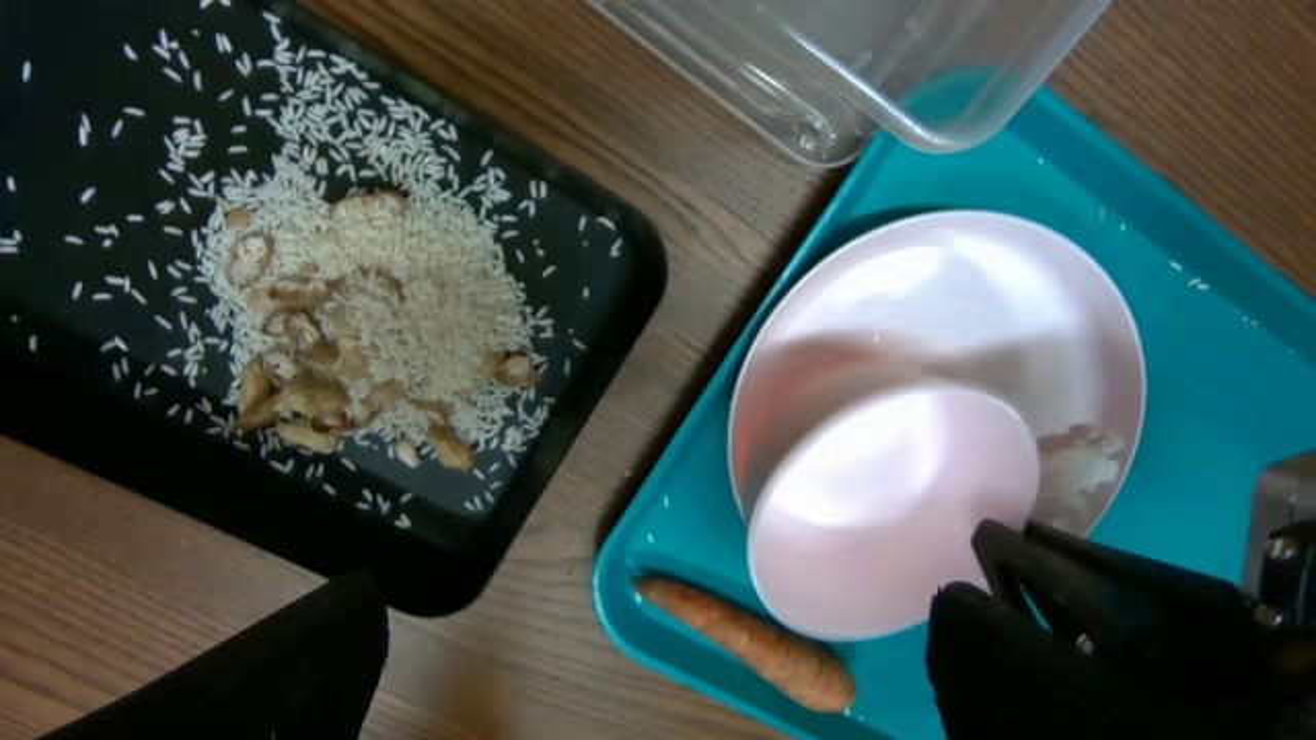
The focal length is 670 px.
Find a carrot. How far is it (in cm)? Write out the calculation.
Location: (796, 667)
Edges: (667, 580), (851, 702)
Size in pixels = sqrt((851 - 667)^2 + (702 - 580)^2) = 221 px
True size ≈ 10.8 cm
Depth = focal length * true size / size in pixels = 670 * 10.8 / 221 = 32.7 cm
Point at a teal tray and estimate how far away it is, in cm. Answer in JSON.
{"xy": [1226, 317], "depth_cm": 30.8}
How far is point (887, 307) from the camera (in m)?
0.284
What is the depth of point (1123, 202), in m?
0.285
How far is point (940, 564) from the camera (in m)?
0.301
